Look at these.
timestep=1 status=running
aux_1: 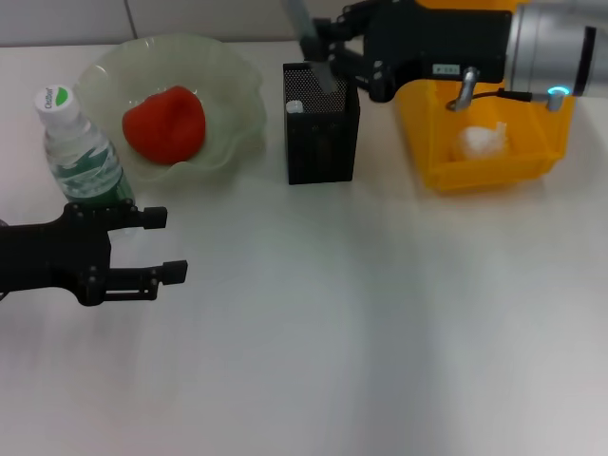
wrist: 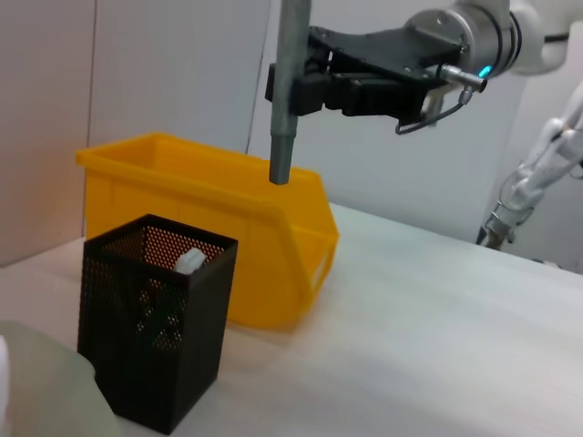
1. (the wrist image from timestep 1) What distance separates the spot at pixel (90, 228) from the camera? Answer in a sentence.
From the lens, the spot at pixel (90, 228) is about 49.0 centimeters away.
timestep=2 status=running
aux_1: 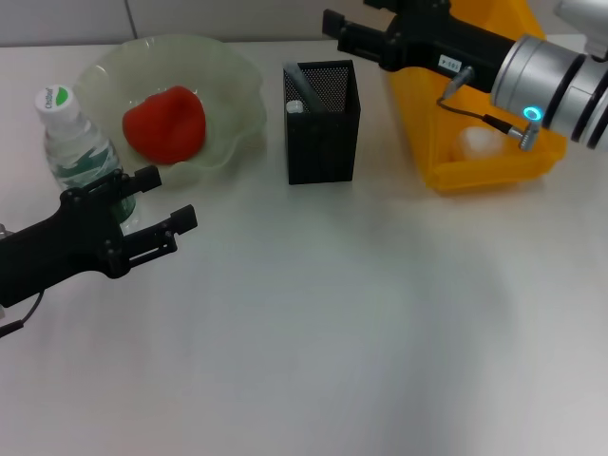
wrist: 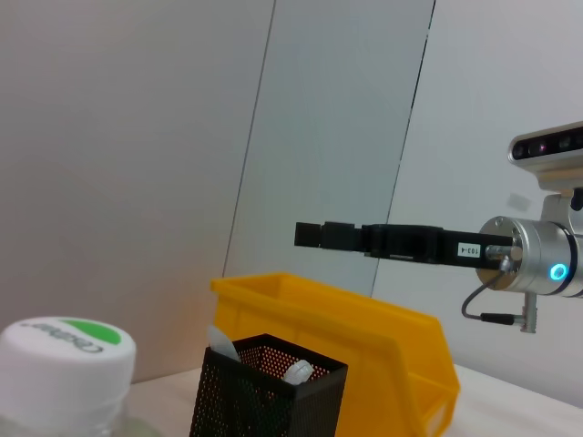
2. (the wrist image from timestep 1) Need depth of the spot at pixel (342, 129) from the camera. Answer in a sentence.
The camera sees the spot at pixel (342, 129) at a depth of 89.3 centimeters.
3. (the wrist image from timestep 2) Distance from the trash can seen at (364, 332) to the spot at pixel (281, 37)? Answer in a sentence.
The spot at pixel (281, 37) and the trash can seen at (364, 332) are 35.5 centimeters apart.
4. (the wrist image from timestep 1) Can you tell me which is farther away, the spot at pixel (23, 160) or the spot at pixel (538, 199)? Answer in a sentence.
For the spot at pixel (23, 160) versus the spot at pixel (538, 199), the deeper object is the spot at pixel (538, 199).
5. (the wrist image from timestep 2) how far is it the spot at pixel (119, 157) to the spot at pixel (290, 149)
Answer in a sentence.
The spot at pixel (119, 157) and the spot at pixel (290, 149) are 25.4 centimeters apart.
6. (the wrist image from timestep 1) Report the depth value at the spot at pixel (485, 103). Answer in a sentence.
The spot at pixel (485, 103) is at a depth of 81.8 centimeters.
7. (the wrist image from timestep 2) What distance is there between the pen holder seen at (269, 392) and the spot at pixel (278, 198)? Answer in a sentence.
The real-world distance between the pen holder seen at (269, 392) and the spot at pixel (278, 198) is approximately 37.6 centimeters.
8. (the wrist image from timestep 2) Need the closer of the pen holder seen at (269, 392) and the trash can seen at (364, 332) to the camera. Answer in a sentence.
For the pen holder seen at (269, 392) versus the trash can seen at (364, 332), closer to the camera is the pen holder.
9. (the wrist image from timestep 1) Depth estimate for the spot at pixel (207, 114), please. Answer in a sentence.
The scene depth at the spot at pixel (207, 114) is 78.6 centimeters.
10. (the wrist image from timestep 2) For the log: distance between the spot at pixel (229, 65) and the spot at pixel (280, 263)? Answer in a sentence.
A string stretched from the spot at pixel (229, 65) to the spot at pixel (280, 263) would measure 26.3 centimeters.
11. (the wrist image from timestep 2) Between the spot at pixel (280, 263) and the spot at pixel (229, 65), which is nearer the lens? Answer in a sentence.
When the spot at pixel (229, 65) and the spot at pixel (280, 263) are compared by distance to the camera, the closer is the spot at pixel (229, 65).
